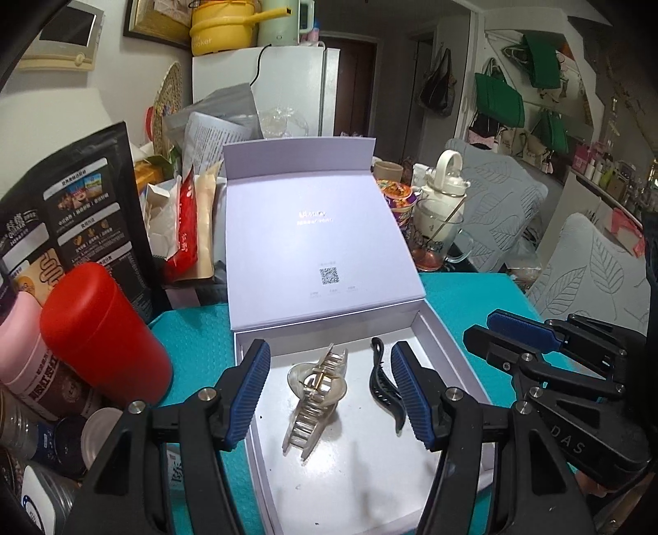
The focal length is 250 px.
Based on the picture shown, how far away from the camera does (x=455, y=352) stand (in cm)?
23.9

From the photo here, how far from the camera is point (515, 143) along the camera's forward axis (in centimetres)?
147.0

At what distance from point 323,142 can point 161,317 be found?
33.5 cm

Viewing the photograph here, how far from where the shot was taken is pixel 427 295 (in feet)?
1.184

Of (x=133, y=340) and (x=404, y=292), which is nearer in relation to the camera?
(x=133, y=340)

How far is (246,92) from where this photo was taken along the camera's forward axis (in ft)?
1.138

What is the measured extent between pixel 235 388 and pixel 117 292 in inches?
7.25

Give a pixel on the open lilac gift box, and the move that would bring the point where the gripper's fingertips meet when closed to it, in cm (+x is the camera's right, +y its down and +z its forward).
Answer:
[448, 350], offset (13.5, 4.5, 12.1)

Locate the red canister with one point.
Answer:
[98, 333]

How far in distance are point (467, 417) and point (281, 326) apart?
0.206m

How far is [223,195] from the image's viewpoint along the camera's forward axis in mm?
323

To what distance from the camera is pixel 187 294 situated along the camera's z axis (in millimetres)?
301

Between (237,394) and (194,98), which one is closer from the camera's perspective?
(237,394)

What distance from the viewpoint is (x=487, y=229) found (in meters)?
0.615

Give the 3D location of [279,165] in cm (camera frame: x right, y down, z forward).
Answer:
(-6.9, -16.3, 33.3)

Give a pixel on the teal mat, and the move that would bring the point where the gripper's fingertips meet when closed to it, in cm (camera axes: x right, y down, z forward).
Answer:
[193,341], offset (-16.9, 4.5, 14.9)

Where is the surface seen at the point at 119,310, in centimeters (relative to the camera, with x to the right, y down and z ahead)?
(-18.6, 2.9, 16.8)

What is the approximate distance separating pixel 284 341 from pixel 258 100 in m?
0.803

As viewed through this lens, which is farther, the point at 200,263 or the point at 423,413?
the point at 200,263

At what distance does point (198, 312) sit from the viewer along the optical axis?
12.04 inches
